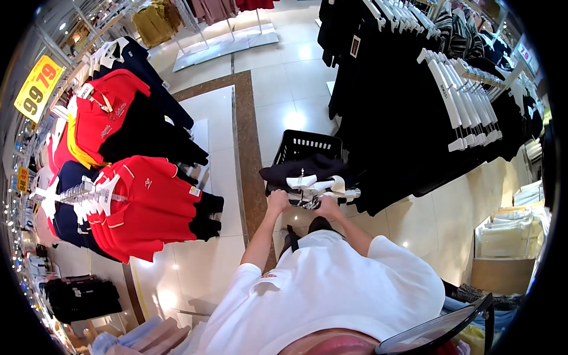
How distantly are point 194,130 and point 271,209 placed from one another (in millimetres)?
1513

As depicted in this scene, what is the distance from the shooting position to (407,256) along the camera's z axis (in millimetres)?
249

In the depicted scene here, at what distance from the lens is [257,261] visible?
1.390ft

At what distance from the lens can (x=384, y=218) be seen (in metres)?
1.390

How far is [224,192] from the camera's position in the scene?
1.524 m

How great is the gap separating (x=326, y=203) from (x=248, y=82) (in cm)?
167.0

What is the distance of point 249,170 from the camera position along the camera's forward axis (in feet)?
5.185

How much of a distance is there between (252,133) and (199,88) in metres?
0.947

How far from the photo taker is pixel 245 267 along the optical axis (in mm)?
390

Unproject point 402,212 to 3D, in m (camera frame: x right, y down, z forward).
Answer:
(1.111, 0.339, 1.444)

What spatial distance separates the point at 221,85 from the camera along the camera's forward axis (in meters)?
1.768

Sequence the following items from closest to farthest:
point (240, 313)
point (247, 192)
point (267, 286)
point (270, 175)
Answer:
1. point (240, 313)
2. point (267, 286)
3. point (270, 175)
4. point (247, 192)

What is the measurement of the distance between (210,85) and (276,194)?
69.38 inches

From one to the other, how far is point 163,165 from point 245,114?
1159mm

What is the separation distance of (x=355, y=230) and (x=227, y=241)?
3.954ft

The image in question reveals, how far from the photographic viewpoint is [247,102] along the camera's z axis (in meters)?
1.718

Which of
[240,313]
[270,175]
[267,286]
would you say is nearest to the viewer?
[240,313]

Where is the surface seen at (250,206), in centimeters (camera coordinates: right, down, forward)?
(-27.4, 24.1, 151.0)

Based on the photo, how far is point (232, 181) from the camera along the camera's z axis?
1535 millimetres

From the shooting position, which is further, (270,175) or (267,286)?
(270,175)

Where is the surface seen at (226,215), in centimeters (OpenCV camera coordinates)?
(-48.1, 32.2, 148.5)

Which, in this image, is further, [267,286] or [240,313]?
[267,286]
